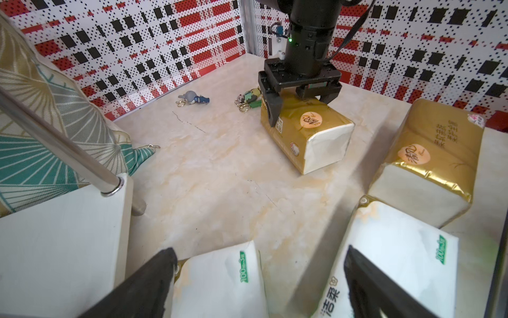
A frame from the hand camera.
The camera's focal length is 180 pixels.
Reading the photo row by row from the top, which of the white pack at column 220, row 283 or the gold pack at column 310, row 140 would you reach first? The gold pack
Passing an item from the spot of the gold pack at column 310, row 140 to the spot of the white pack at column 220, row 283, which image direction does it move: left or right? Left
In the picture, if the gold pack at column 310, row 140 slid a little to the right, would the sideways gap between the gold pack at column 310, row 140 and the white pack at column 220, row 283 widen? Yes
